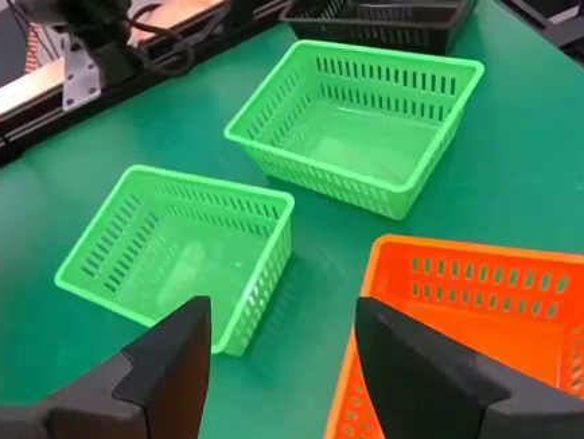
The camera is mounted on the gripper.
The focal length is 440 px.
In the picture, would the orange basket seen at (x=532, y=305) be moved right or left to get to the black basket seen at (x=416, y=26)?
Left

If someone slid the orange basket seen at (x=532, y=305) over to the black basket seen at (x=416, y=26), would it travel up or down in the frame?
Up

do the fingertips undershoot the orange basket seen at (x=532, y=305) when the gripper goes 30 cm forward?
No

